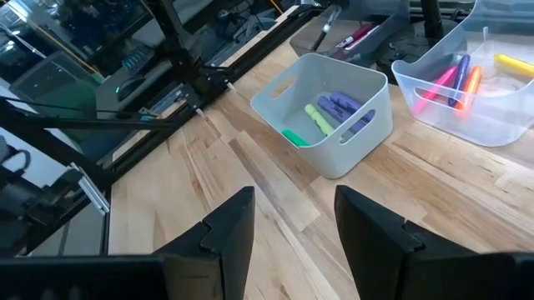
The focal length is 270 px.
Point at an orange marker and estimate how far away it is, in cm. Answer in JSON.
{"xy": [476, 76], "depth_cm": 34.3}
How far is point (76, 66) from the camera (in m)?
2.299
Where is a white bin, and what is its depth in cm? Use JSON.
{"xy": [323, 75], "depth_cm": 46.8}
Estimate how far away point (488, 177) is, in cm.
27.3
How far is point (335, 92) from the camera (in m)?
0.458
